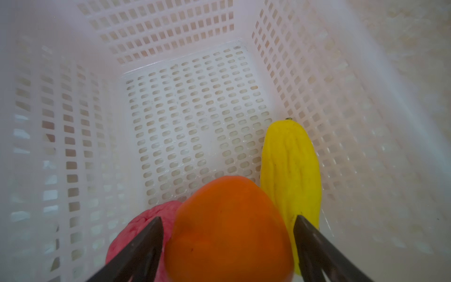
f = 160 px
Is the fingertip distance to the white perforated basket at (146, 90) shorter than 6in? No
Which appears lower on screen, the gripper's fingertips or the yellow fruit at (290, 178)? The gripper's fingertips are lower in the photo.
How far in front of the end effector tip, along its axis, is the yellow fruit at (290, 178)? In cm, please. To be level with the yellow fruit at (290, 178), the gripper must still advance 4.1cm.
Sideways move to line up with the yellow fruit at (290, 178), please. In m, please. Taken left-right from the claw, the yellow fruit at (290, 178) is located 0.055m right.
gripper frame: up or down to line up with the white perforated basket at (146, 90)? For pointing at the white perforated basket at (146, 90), the required vertical shift in gripper coordinates is up.
